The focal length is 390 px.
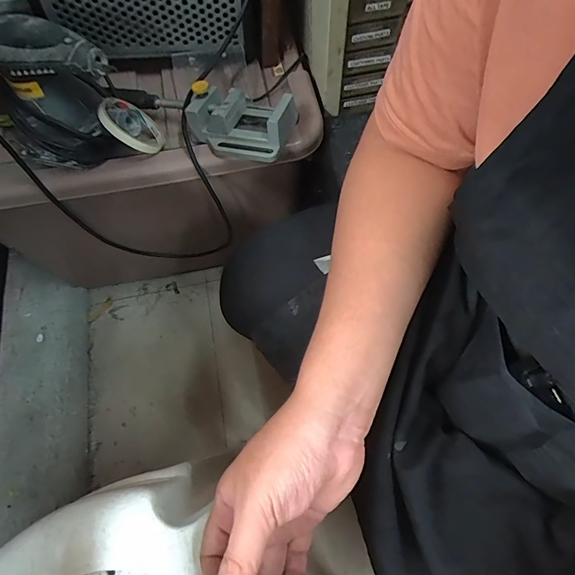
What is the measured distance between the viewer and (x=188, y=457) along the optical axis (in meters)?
0.736

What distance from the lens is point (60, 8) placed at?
21.74 inches

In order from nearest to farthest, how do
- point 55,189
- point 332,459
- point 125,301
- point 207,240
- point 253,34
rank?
point 332,459, point 55,189, point 253,34, point 207,240, point 125,301

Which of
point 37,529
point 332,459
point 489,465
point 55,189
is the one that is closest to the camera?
point 332,459

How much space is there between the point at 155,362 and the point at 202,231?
298mm

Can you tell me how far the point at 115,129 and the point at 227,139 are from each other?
0.141 meters

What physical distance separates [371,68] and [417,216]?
34.1 centimetres

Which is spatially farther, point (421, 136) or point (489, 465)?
point (489, 465)

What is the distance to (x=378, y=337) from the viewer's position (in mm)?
292

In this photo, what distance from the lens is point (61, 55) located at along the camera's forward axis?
425 mm

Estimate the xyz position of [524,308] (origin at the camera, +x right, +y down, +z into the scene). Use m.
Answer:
(0.156, 0.014, 0.255)

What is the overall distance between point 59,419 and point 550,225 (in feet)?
2.795

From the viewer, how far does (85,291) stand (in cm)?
86.8

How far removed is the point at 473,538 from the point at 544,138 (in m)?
0.336

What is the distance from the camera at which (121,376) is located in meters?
0.801

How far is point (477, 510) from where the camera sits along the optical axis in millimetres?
353

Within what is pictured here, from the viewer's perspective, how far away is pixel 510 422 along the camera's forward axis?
33.4 cm

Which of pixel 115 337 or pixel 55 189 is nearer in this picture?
pixel 55 189

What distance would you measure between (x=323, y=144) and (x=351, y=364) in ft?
1.310

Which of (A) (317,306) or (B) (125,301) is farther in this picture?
(B) (125,301)

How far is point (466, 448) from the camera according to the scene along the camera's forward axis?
37.7 centimetres

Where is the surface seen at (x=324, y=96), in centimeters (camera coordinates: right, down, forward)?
(5.5, -28.4, 57.9)

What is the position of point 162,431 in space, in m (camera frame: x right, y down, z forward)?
(-0.243, 0.280, 0.758)
